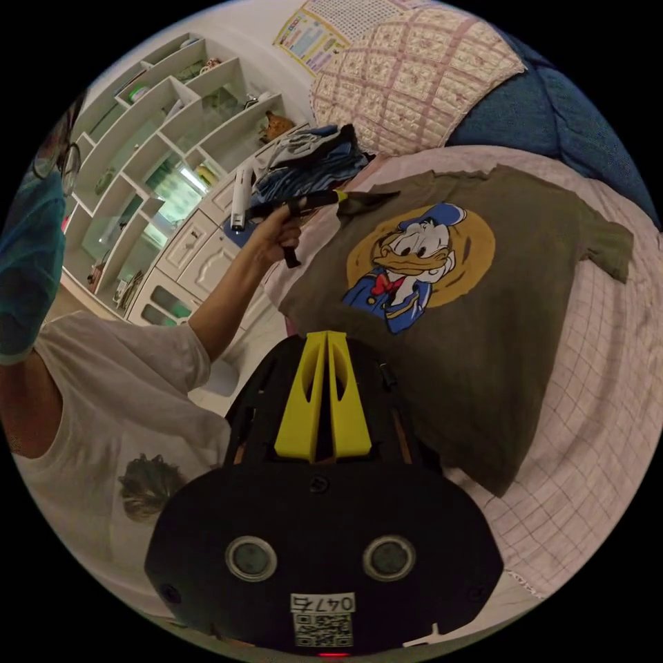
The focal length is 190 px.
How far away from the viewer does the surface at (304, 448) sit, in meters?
0.058 meters.
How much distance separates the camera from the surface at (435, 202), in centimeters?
25.9 centimeters.
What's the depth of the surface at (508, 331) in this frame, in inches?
5.0 inches.
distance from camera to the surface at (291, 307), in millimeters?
364 millimeters.
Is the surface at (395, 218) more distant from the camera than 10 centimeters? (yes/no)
Yes.
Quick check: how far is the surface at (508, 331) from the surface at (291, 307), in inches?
13.2 inches.
